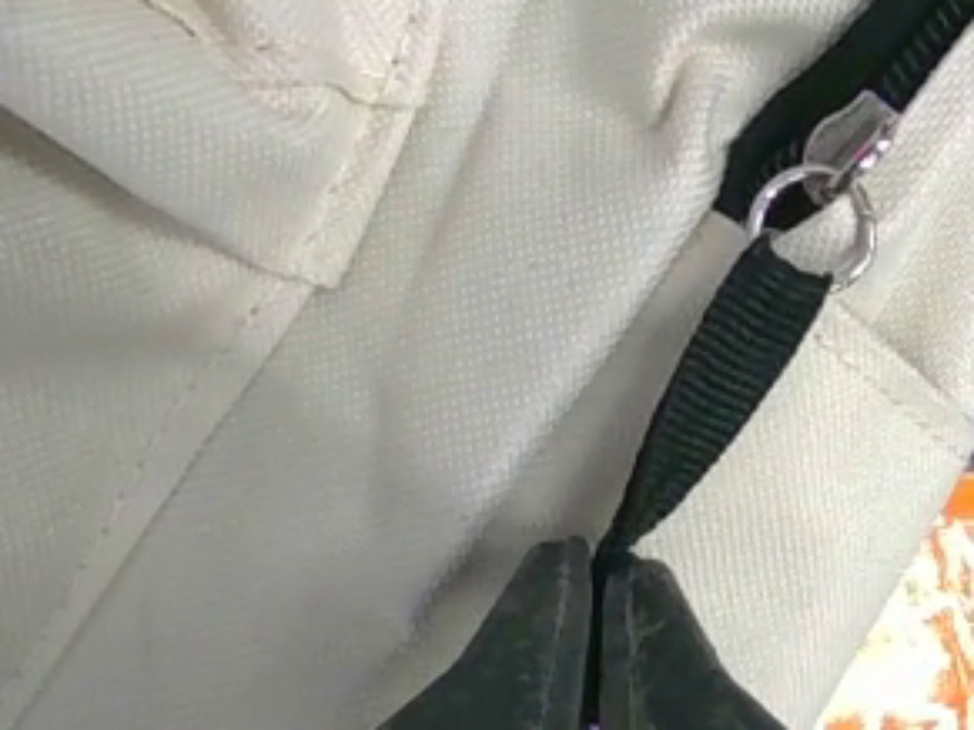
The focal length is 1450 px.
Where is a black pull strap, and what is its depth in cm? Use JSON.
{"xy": [764, 303], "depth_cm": 14.6}
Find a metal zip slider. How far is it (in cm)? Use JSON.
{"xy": [855, 135], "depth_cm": 14.5}
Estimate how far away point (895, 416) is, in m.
0.159
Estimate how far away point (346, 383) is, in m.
0.152
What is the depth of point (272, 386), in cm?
15.2
